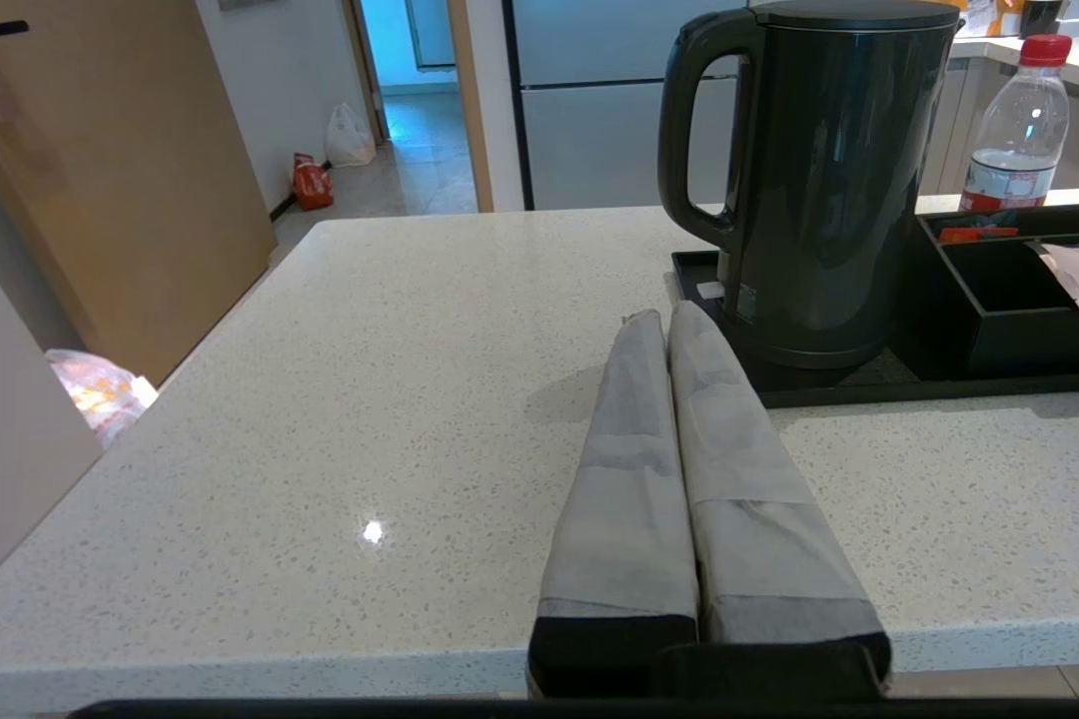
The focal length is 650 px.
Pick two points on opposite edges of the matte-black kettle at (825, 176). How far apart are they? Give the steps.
Physical size ≈ 18.3 cm
Endpoints: (659, 139), (916, 196)
Apparent size = sqrt((916 - 659)^2 + (196 - 139)^2) = 263 px
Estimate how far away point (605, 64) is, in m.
1.81
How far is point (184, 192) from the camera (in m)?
2.32
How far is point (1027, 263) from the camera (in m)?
0.51
